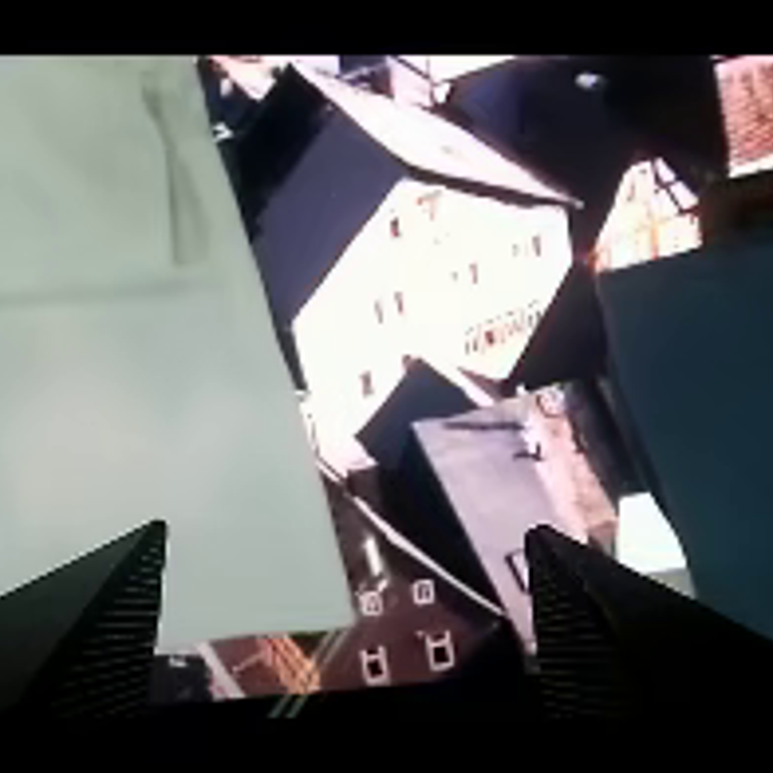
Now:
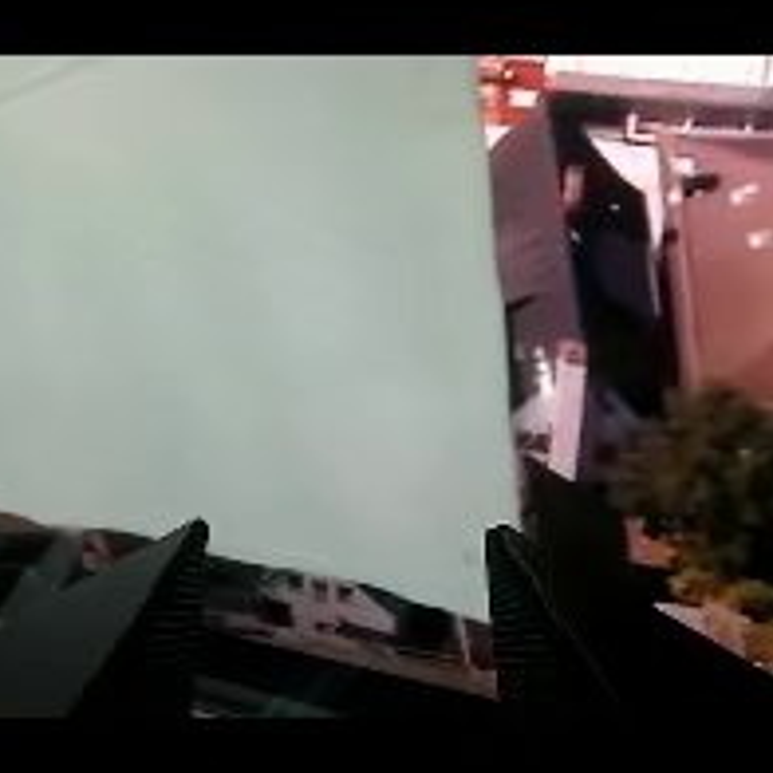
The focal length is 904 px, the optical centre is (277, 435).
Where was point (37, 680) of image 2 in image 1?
on the gripper
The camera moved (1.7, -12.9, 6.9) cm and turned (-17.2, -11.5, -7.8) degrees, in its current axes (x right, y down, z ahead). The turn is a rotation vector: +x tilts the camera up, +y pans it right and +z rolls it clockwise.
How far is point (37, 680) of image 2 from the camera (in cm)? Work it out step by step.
Same point in image 1: it moves with the camera, so can't triangulate
Depth ≈ 12.5 cm
